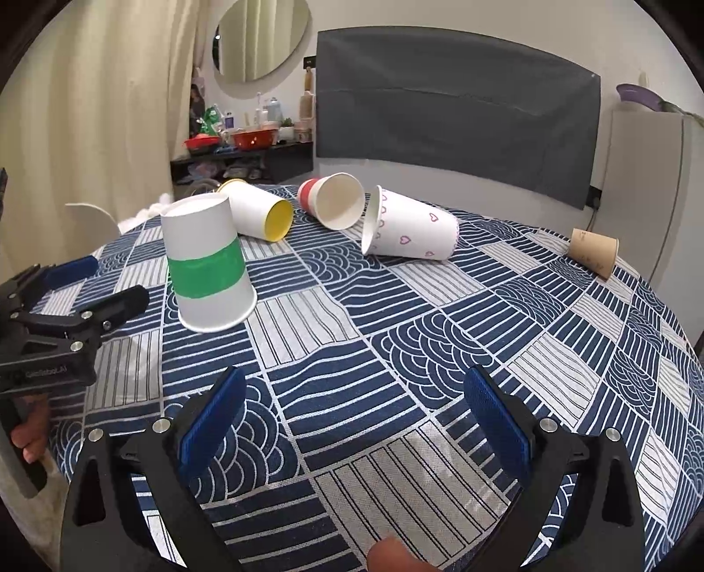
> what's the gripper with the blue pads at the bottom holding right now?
nothing, it's empty
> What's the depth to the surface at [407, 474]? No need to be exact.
The depth is 4 in.
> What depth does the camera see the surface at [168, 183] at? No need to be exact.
Looks like 38 in.
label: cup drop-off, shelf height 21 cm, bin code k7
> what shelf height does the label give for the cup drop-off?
the label gives a shelf height of 21 cm.
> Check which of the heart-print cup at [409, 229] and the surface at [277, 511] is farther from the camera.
The heart-print cup at [409, 229], I'd say.
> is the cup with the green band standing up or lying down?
standing, upside down
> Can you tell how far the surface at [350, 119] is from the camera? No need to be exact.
Roughly 37 in from the viewpoint.
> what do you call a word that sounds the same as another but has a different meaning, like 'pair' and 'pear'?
that's called a homophone.
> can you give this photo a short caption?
paper cups scattered on a patterned tablecloth
